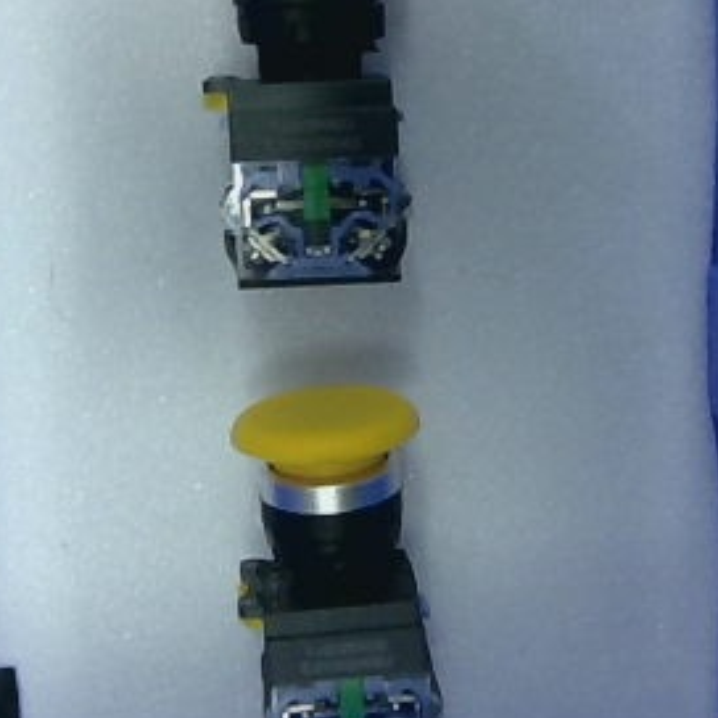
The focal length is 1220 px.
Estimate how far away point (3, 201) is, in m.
0.266
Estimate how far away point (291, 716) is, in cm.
24.8
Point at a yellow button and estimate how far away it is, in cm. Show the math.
Pixel: (312, 434)
Opposite edges: (233, 445), (419, 422)
Span in pixels = √((419 − 233)² + (445 − 422)²) = 187 px
Real span ≈ 3.9 cm
Depth = focal length × real span / span in pixels = 1220 × 3.9 / 187 = 25.4 cm
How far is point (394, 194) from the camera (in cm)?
23.9
